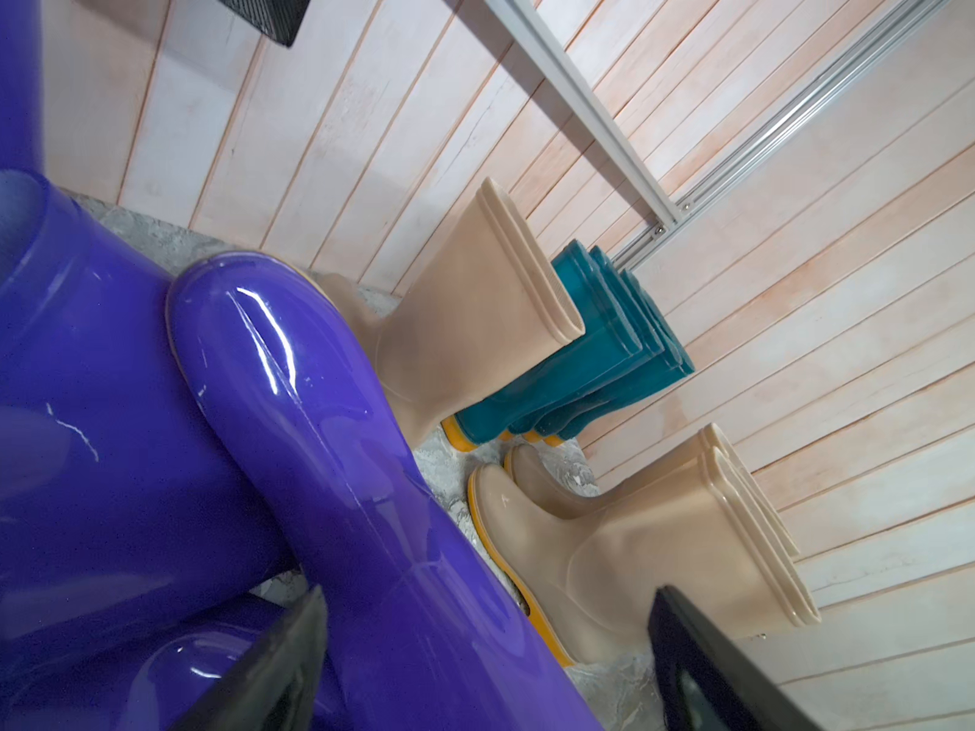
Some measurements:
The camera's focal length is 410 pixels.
(1) To separate the dark teal rain boot at pixel (578, 363) from the gripper, is it good advice to move the dark teal rain boot at pixel (578, 363) toward the camera image's right?
[1] no
[2] yes
Solution: 2
(2) If you read the photo like a line of Hebrew text, does the beige rain boot at pixel (679, 534) come after or before the middle?
[1] before
[2] after
Solution: 1
